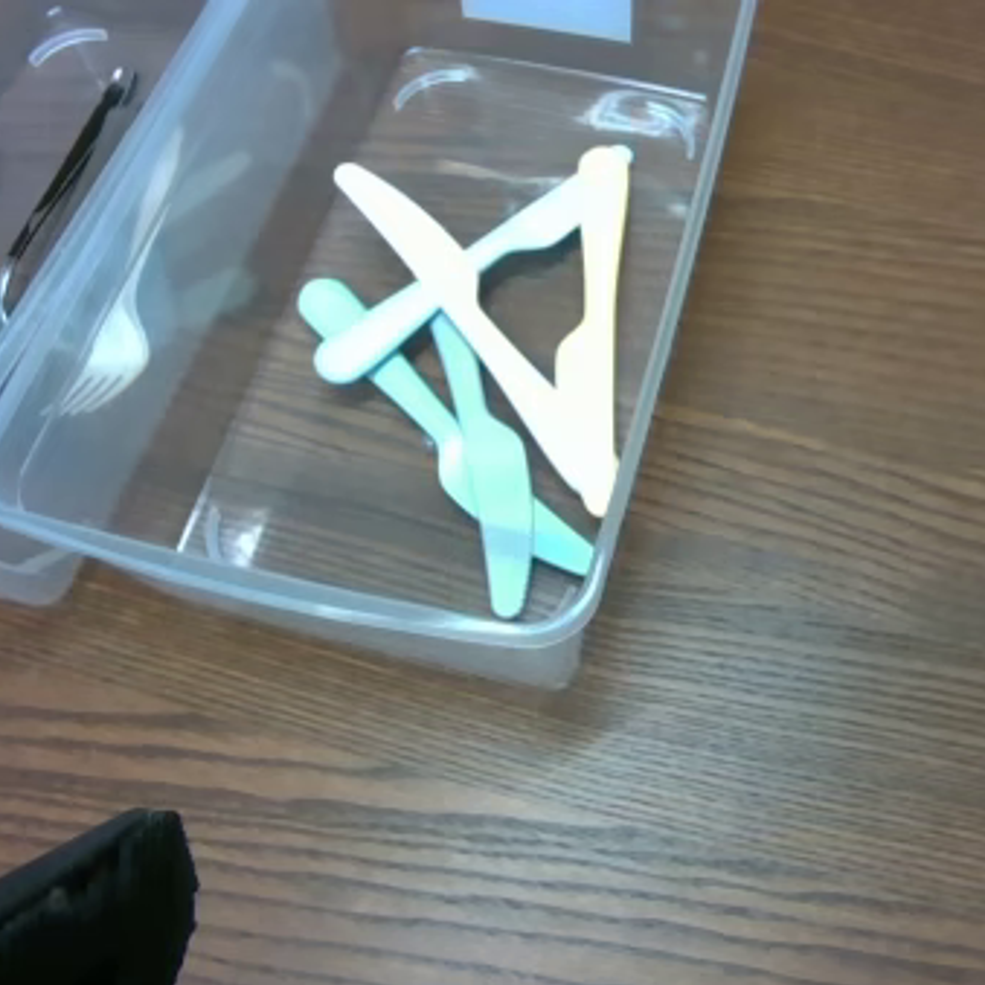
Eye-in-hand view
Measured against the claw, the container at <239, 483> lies left.
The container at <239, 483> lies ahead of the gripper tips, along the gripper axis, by 27.3 cm.
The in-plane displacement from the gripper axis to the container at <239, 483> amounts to 15.4 cm to the left and 7.1 cm down.
